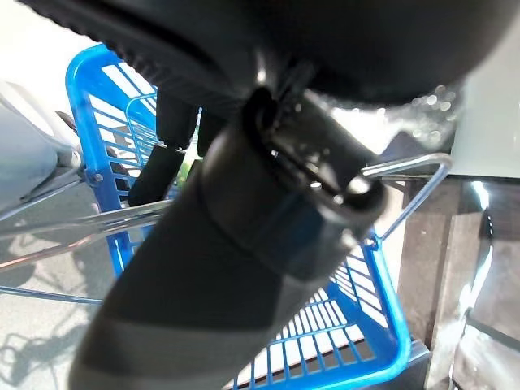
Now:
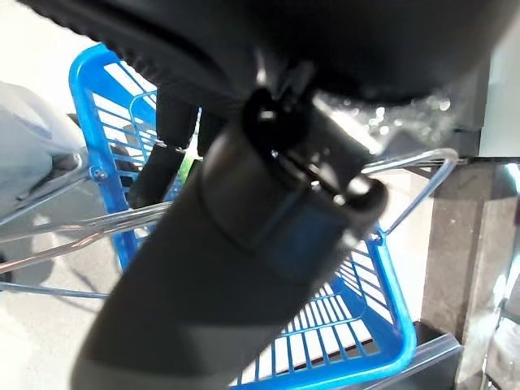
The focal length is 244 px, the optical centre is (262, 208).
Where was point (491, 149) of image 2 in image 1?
[459, 167]
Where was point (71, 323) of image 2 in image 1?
[45, 325]
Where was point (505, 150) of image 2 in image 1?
[473, 169]
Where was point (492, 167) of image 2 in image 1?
[460, 184]
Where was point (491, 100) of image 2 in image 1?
[460, 123]
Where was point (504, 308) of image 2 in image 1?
[469, 316]
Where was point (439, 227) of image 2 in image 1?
[411, 238]
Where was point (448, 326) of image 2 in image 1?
[418, 333]
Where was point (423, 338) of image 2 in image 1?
hidden
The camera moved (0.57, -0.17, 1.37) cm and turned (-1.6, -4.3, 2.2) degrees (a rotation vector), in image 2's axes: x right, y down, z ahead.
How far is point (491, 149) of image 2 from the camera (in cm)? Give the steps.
In image 1: (459, 167)
Lens distortion: small
With the camera's turn undone = (459, 167) rotated by (1.6, 4.3, -2.2) degrees = (491, 148)
Parallax in y = 148 - 149 = -1 px, too small to triangulate
Estimated depth ≈ 57.0 cm
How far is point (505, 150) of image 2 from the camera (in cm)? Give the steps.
In image 1: (473, 169)
Lens distortion: small
With the camera's turn undone = (473, 169) rotated by (1.6, 4.3, -2.2) degrees = (507, 150)
Parallax in x = 507 - 505 = 2 px, too small to triangulate
Estimated depth ≈ 54.7 cm
